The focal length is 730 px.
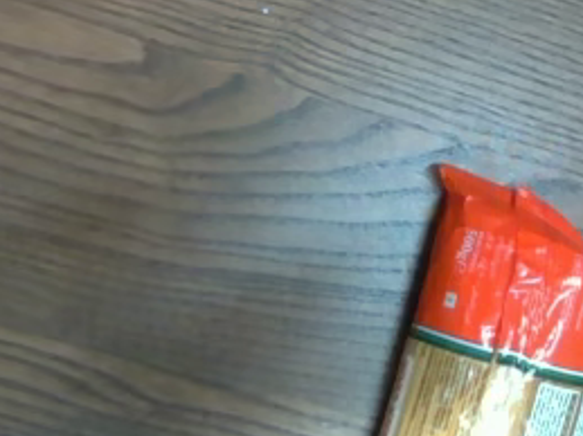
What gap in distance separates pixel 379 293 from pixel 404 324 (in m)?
0.017

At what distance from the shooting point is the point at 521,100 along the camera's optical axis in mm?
305

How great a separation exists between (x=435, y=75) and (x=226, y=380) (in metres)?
0.152

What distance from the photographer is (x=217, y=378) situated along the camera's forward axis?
0.296 m

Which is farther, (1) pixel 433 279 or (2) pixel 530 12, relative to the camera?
(2) pixel 530 12

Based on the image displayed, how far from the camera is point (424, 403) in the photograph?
0.274m

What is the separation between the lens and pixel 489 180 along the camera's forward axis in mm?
303

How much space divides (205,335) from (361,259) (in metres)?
0.070

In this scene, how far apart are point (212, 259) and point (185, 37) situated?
0.090m

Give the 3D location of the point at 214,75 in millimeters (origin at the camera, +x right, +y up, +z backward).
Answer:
(-30, 57, -298)

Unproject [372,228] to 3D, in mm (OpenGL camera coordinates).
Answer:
(34, -4, -301)

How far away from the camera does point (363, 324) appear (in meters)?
0.300

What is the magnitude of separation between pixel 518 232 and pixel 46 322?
0.187 metres

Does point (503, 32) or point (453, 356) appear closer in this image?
point (453, 356)

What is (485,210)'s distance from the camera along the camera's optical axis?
0.280m

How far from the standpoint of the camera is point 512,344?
0.265 meters

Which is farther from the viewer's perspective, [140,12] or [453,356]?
[140,12]

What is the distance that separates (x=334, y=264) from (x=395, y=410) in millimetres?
63

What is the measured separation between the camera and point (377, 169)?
30.1 cm

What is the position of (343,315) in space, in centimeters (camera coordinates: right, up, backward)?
(2.2, -4.0, -29.9)

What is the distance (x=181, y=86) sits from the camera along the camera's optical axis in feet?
0.976
